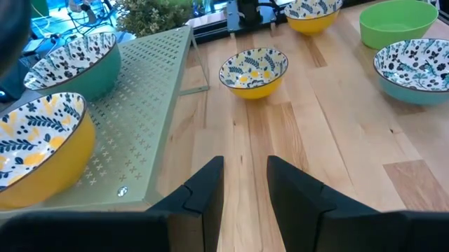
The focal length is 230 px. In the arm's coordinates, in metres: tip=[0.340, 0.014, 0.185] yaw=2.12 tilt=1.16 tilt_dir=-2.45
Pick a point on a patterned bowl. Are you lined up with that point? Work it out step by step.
Patterned bowl: pixel (412, 61)
Going straight down, the gripper lands: below the image
Error right in the image ≈ 0.241 m
Error up in the image ≈ 0.261 m
Image right, in the arm's axes = (cos(yaw), sin(yaw)) = (cos(2.12), sin(2.12)) = (-0.522, 0.853)
Image up, in the arm's axes = (-sin(yaw), cos(yaw)) = (-0.853, -0.522)
Move = error right × image right + error up × image up = 0.241 × (-0.522, 0.853) + 0.261 × (-0.853, -0.522) = (-0.348, 0.069) m
Target = tip + move = (0.340, 0.014) + (-0.348, 0.069) = (-0.008, 0.083) m
Distance to move = √((-0.348)² + 0.069²) = 0.355 m
Lined up (within 0.02 m)? 0.355 ≥ 0.02, so no
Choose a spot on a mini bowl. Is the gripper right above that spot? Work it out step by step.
Mini bowl: pixel (253, 70)
Going straight down, the gripper lands: below the image
Error right in the image ≈ -0.004 m
Error up in the image ≈ 0.337 m
Image right, in the arm's axes = (cos(yaw), sin(yaw)) = (cos(2.12), sin(2.12)) = (-0.522, 0.853)
Image up, in the arm's axes = (-sin(yaw), cos(yaw)) = (-0.853, -0.522)
Move = error right × image right + error up × image up = -0.004 × (-0.522, 0.853) + 0.337 × (-0.853, -0.522) = (-0.285, -0.179) m
Target = tip + move = (0.340, 0.014) + (-0.285, -0.179) = (0.055, -0.165) m
Distance to move = √((-0.285)² + (-0.179)²) = 0.337 m
Lined up (within 0.02 m)? 0.337 ≥ 0.02, so no
